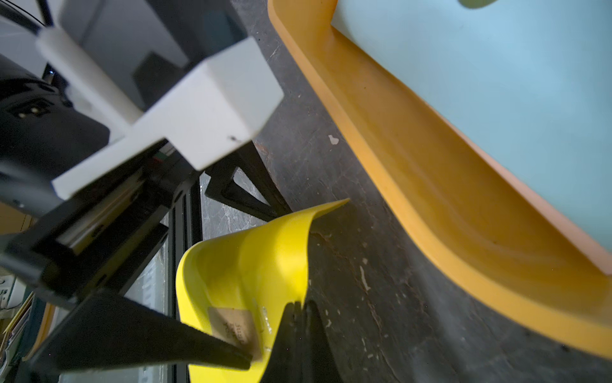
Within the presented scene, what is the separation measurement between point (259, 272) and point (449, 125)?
13.0cm

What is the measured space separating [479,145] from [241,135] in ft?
0.364

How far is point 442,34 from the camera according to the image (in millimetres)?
107

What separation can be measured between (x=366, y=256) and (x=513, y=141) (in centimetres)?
9.0

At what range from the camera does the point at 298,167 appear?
18.9 cm

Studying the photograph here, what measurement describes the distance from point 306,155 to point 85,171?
0.142m

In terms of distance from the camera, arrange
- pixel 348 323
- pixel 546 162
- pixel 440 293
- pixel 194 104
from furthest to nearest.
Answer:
pixel 348 323
pixel 440 293
pixel 546 162
pixel 194 104

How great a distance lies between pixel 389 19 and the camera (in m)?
0.129

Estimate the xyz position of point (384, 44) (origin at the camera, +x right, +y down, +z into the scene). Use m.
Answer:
(0.054, -0.086, 0.136)

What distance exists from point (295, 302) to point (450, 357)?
0.082 metres

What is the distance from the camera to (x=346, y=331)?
136 mm

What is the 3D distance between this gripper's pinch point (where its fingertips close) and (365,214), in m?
0.075

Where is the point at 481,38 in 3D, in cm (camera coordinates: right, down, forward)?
(8.0, -6.3, 9.5)

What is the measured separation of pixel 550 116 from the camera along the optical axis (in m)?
0.082

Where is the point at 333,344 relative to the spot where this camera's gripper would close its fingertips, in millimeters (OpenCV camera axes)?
(21, 42, 43)

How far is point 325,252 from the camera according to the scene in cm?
15.6

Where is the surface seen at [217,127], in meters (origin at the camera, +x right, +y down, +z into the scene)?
(-0.023, -0.017, 0.061)

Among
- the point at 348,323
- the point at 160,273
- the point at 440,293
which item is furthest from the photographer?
the point at 160,273

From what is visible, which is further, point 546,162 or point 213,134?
point 546,162

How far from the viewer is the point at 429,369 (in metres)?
0.108

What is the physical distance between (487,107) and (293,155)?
0.439 ft

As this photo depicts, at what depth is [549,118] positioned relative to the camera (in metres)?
0.082

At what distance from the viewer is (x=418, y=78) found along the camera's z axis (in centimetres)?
12.2

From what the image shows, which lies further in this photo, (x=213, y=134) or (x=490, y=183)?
(x=490, y=183)

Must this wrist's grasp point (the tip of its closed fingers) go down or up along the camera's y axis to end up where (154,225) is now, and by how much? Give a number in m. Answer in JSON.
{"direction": "up", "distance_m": 0.033}

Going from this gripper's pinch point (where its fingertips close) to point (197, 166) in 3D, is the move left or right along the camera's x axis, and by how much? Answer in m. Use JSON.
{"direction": "left", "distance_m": 0.033}

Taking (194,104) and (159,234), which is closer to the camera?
(194,104)
